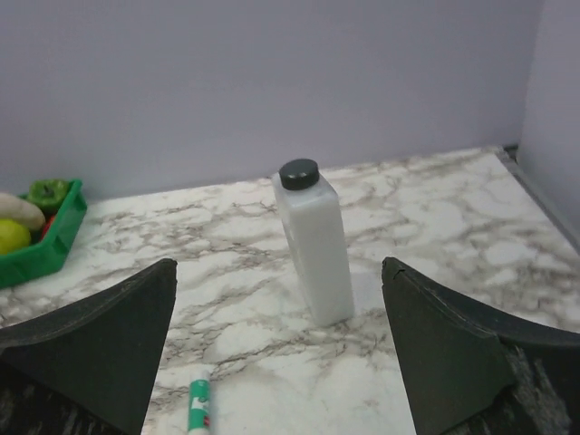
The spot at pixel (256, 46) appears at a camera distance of five hundred fifty-nine millimetres.
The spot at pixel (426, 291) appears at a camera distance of one hundred four millimetres.
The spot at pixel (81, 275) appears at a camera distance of five hundred fifty-four millimetres.
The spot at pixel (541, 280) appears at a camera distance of three hundred eighty-three millimetres.
